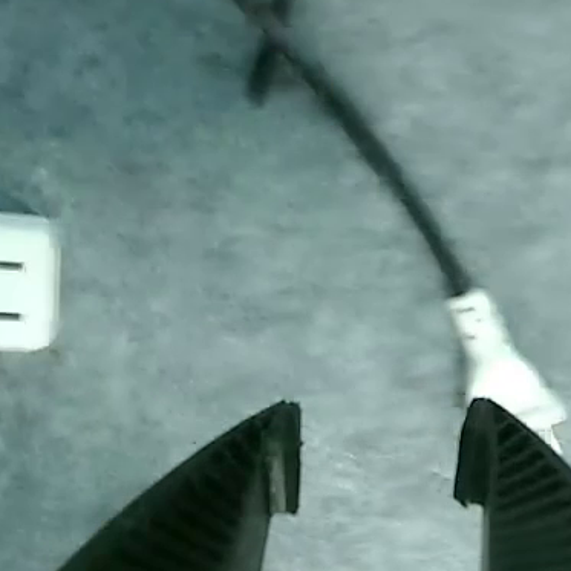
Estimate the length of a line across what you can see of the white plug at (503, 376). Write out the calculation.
Real size ≈ 2.0 cm
Edge pixels: (465, 403), (527, 361)
Size in pixels = √((527 − 465)² + (403 − 361)²) = 75 px
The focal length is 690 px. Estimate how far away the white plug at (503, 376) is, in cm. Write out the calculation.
Distance = focal length × real size ÷ size in pixels = 690 × 2.0 ÷ 75 = 18.4 cm
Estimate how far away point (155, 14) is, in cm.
15.5
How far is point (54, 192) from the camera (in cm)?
16.4
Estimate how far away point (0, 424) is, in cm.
17.9
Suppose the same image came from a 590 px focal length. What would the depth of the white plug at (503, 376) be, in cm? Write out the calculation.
Distance = focal length × real size ÷ size in pixels = 590 × 2.0 ÷ 75 = 15.7 cm
